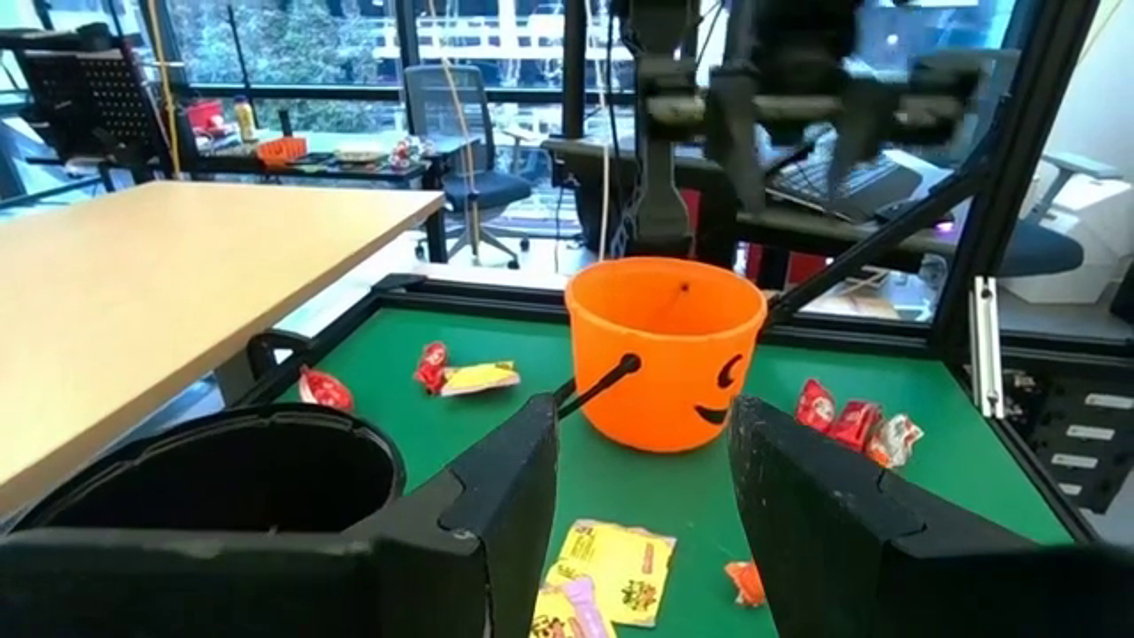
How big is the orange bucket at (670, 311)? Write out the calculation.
Real size ≈ 15.1 cm
Edge pixels: (573, 354), (752, 354)
Apparent size = 752 - 573 = 179 px
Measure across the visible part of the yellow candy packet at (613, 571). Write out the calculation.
Real size ≈ 7.6 cm
Edge pixels: (559, 555), (664, 586)
Apparent size = √((664 - 559)² + (586 - 555)²) = 109 px
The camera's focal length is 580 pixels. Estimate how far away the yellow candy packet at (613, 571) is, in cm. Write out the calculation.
Distance = focal length × real size / apparent size = 580 × 7.6 / 109 = 40.4 cm
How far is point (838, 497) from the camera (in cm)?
6.6
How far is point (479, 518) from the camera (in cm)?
6.2
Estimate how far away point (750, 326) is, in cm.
45.6
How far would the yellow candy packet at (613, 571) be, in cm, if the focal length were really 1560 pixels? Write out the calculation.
Distance = focal length × real size / apparent size = 1560 × 7.6 / 109 = 108.8 cm
